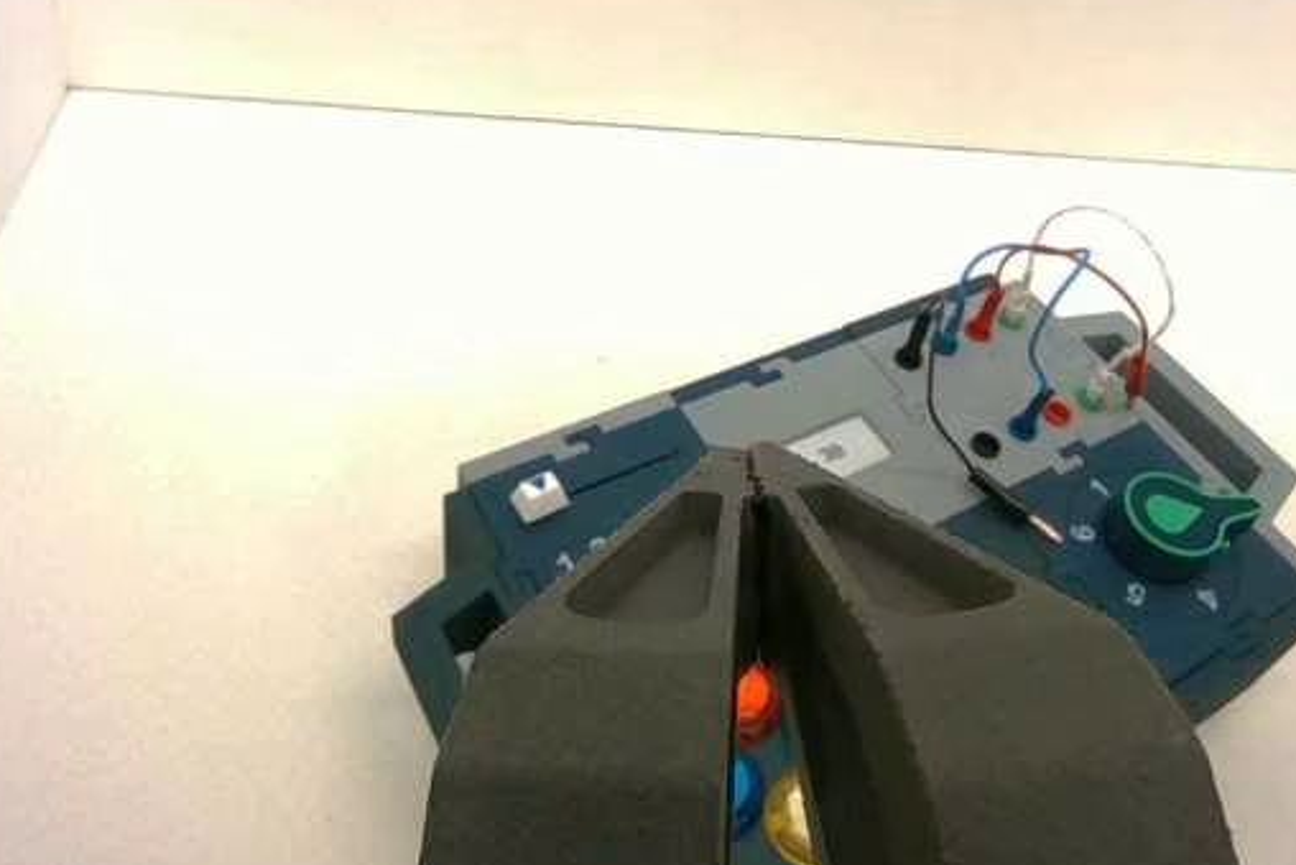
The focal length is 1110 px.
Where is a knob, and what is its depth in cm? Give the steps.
Position in the image: (1169, 521)
Endpoints: (1105, 508), (1226, 547)
Size in the image = sqrt((1226 - 1105)^2 + (547 - 508)^2) = 127 px
Actual size: about 4.9 cm
Distance from the camera = focal length * actual size / size in the image = 1110 * 4.9 / 127 = 42.8 cm
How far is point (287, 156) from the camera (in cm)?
68.9
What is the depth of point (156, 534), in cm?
49.8
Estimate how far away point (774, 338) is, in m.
0.64
